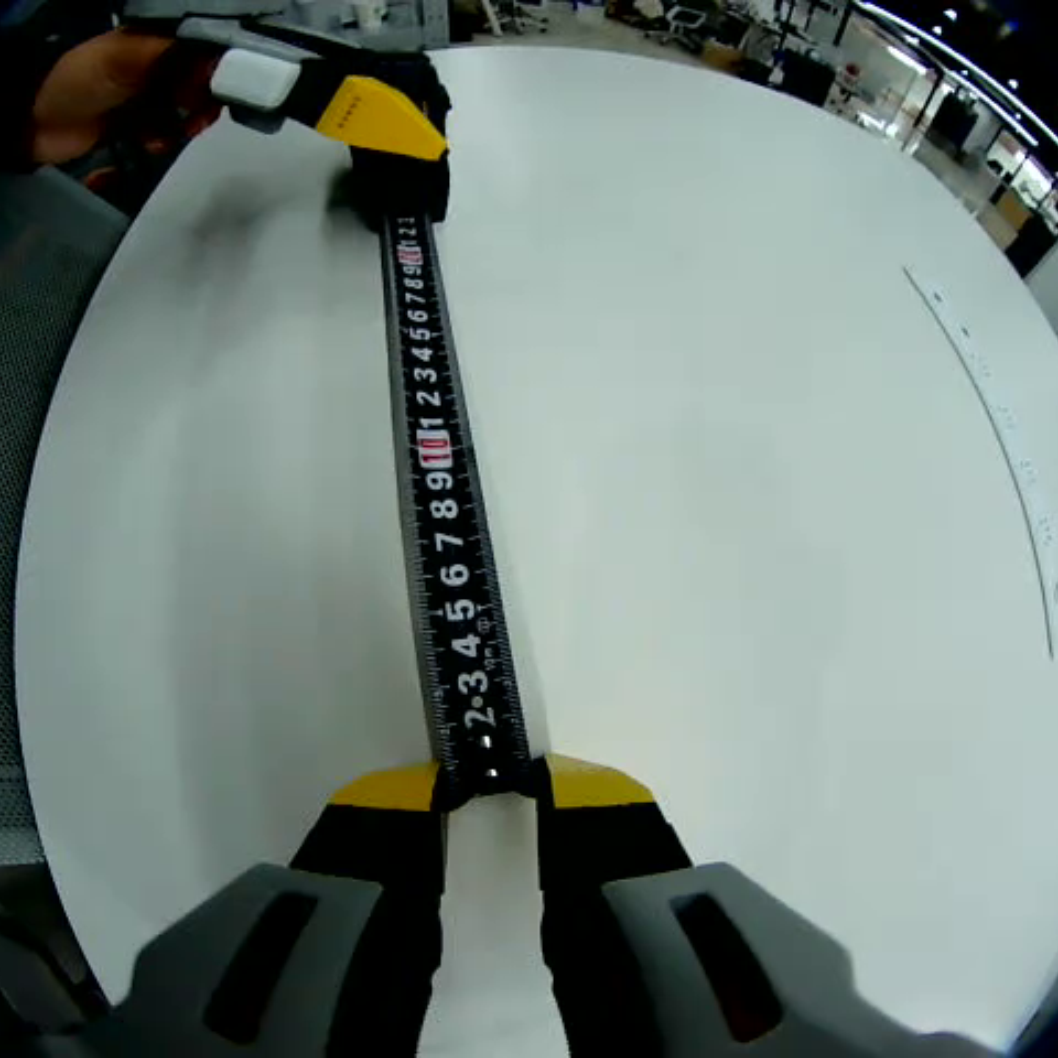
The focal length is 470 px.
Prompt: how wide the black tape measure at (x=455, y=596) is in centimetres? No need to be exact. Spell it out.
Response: Two centimetres

